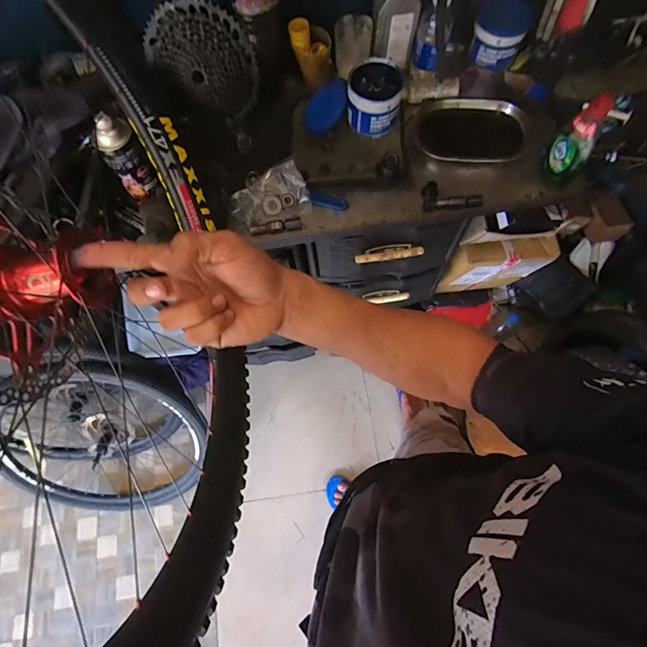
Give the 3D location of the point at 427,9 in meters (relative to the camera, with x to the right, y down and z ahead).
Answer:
(0.187, -0.562, 0.702)

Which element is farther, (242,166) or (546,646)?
(242,166)

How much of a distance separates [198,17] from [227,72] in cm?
8.8

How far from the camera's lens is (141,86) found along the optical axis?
20.43 inches

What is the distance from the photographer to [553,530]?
0.711ft

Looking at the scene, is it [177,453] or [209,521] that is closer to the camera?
[209,521]

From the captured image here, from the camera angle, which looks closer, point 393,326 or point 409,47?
point 393,326

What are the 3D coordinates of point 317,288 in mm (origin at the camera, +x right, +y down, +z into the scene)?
(-5, -32, 361)

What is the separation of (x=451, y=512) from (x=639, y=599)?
0.19 metres

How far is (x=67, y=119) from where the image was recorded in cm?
65.5

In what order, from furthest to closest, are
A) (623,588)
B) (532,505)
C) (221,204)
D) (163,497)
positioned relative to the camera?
1. (163,497)
2. (221,204)
3. (532,505)
4. (623,588)

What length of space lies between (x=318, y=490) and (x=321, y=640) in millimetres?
984

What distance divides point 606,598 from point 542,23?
0.95m

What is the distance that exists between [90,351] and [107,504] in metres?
0.67

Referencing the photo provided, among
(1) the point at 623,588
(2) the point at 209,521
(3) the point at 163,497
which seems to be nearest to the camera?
(1) the point at 623,588

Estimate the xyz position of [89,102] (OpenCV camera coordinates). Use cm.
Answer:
(-41.3, -39.0, 69.2)

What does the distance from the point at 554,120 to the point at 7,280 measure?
0.93 meters

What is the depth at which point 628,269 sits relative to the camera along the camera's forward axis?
1186mm

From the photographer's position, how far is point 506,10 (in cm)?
77.7

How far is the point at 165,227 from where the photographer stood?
0.69 meters

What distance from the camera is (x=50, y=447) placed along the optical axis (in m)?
1.34

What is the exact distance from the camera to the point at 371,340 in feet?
1.23

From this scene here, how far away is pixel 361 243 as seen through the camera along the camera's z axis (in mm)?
789
